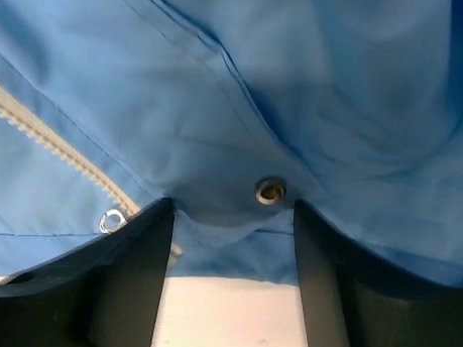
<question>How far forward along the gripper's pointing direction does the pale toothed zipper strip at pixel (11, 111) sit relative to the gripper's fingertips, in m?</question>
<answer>0.013 meters</answer>
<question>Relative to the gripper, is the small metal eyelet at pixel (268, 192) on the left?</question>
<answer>no</answer>
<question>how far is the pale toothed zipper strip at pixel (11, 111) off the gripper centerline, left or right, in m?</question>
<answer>left: 0.072 meters</answer>
